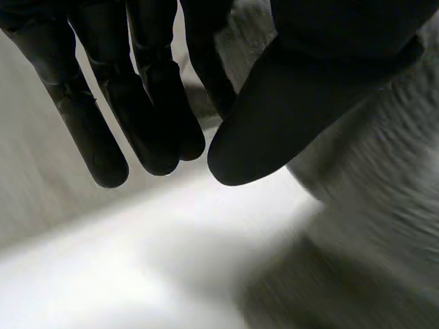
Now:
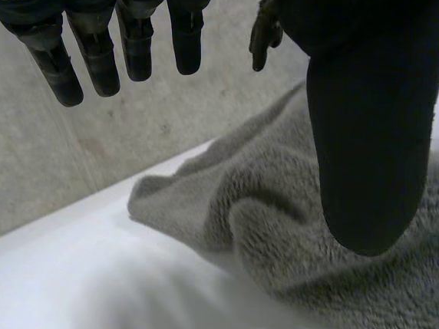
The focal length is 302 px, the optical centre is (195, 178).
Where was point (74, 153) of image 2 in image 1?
[33, 186]
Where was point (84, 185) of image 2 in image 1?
[40, 220]
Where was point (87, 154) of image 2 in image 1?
[47, 187]
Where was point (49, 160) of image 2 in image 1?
[3, 193]
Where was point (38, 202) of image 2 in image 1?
out of view
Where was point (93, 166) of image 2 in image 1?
[52, 200]
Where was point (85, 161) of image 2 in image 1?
[44, 194]
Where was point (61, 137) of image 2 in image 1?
[19, 168]
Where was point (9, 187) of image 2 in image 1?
out of view
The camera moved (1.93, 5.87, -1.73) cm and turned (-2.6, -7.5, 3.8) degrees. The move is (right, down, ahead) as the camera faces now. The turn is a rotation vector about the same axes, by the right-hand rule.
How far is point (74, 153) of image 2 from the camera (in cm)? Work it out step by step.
In image 1: (33, 186)
Lens distortion: small
With the camera's turn undone = (33, 186) rotated by (2.6, 7.5, -3.8) degrees = (81, 181)
Disparity in y = 181 - 153 = 28 px
Pixels from centre = 181 - 178 = 3 px
Depth = (focal length * move down - pixels from centre * move ahead) / disparity = (302 * 5.87 - 3 * (-1.73)) / 28 = (1772.74 - (-5.19)) / 28 = 1777.93 / 28 = 63.5 cm
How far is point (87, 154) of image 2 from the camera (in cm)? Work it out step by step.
In image 1: (47, 187)
Lens distortion: small
With the camera's turn undone = (47, 187) rotated by (2.6, 7.5, -3.8) degrees = (94, 181)
Disparity in y = 181 - 154 = 27 px
Pixels from centre = 181 - 178 = 3 px
Depth = (focal length * move down - pixels from centre * move ahead) / disparity = (302 * 5.87 - 3 * (-1.73)) / 27 = (1772.74 - (-5.19)) / 27 = 1777.93 / 27 = 65.8 cm
